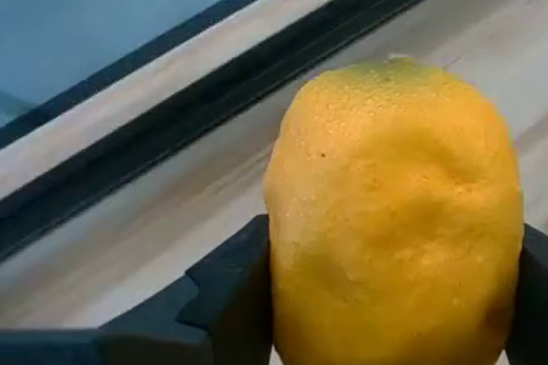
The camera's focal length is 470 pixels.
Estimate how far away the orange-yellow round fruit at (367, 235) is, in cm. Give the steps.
Real size ~ 4.5 cm
Edges: (271, 235), (521, 235)
Apparent size = 521 - 271 = 250 px
Depth = focal length * real size / apparent size = 470 * 4.5 / 250 = 8.5 cm
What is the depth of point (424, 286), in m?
0.077
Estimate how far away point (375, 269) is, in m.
0.076
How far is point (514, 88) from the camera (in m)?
0.241
